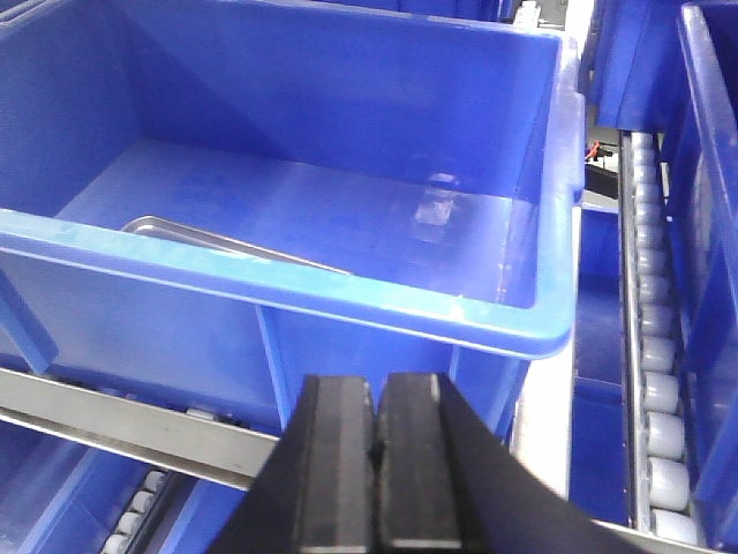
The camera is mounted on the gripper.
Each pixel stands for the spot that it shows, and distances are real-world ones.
**Point column 600, row 72 and point column 662, row 499: distance?**
46.8 centimetres

**What's the distance from my viewpoint to point column 532, row 111?**
51.1 centimetres

**Which is at a greater distance from the camera, point column 421, row 253 or point column 163, row 379?**
point column 421, row 253

**Identify whichever of point column 600, row 72 and point column 225, row 36 lies farther from the camera.**
point column 600, row 72

**What is the distance between point column 532, row 111 and point column 163, row 379, measured point to point?**
37.6 centimetres

